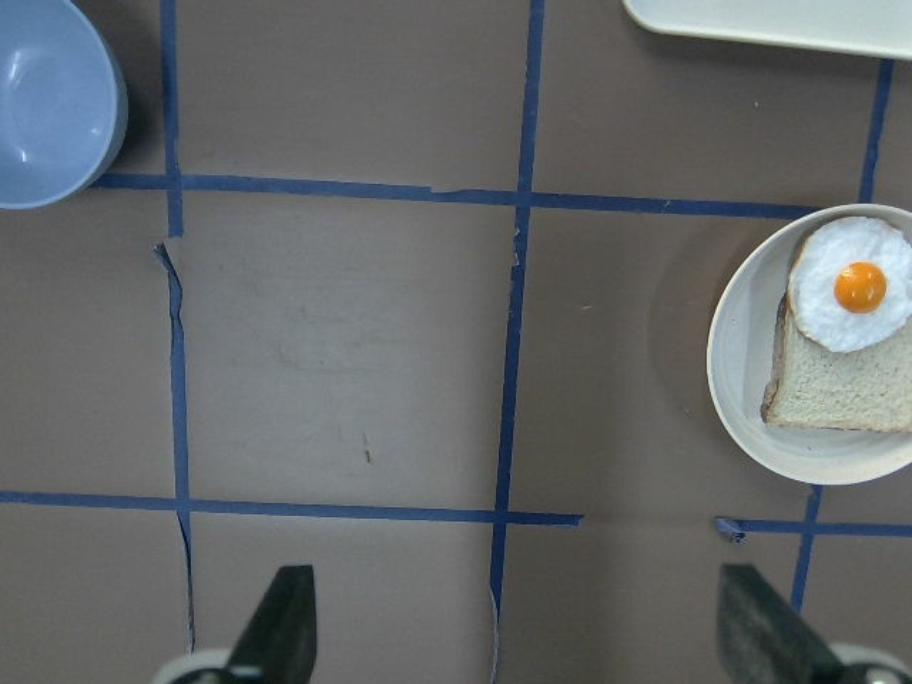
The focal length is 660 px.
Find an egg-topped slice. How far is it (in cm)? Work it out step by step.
Pixel: (850, 278)
Edge pixels: (850, 217), (850, 351)
Size in the image = 351 - 217 = 134 px
Physical size ≈ 9.2 cm
Distance = focal length * physical size / size in the image = 660 * 9.2 / 134 = 45.3 cm
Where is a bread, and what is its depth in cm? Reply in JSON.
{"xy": [821, 388], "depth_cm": 47.3}
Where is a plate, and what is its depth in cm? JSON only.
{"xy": [818, 456], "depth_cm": 49.4}
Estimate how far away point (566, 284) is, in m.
0.476
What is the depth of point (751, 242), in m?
0.472
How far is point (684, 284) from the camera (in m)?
0.477
